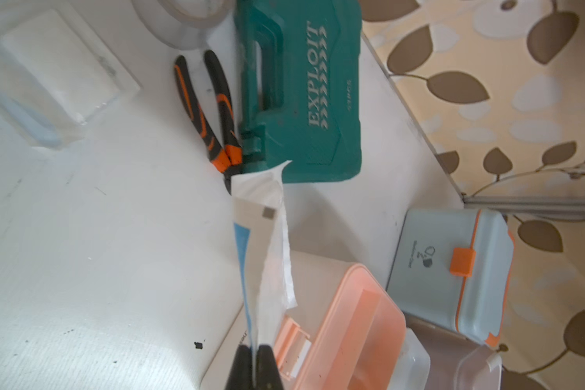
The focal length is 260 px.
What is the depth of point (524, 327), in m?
0.624
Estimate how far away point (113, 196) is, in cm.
25.8
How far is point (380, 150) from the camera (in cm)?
51.2
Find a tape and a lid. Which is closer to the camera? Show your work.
Tape: pixel (197, 1), depth ~ 29.7 cm
Lid: pixel (481, 263), depth ~ 44.2 cm
Depths: 29.7 < 44.2
Closer to the camera: tape
